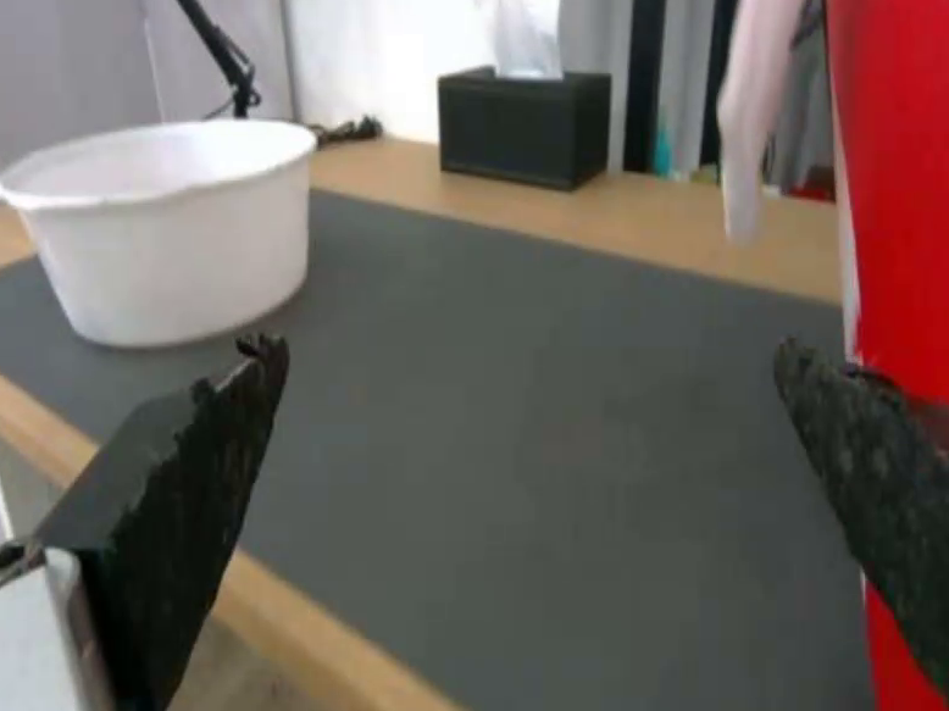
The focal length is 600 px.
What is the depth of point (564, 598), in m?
0.27
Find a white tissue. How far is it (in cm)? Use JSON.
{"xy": [519, 4], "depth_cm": 75.0}
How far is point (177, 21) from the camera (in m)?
1.14
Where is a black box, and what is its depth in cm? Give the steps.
Position in the image: (539, 132)
Opposite edges: (439, 123), (608, 133)
Size in the image = sqrt((608 - 439)**2 + (133 - 123)**2) = 169 px
Actual size ~ 22.3 cm
Depth = focal length * actual size / size in the image = 600 * 22.3 / 169 = 79.2 cm
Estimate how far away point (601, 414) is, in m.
0.38
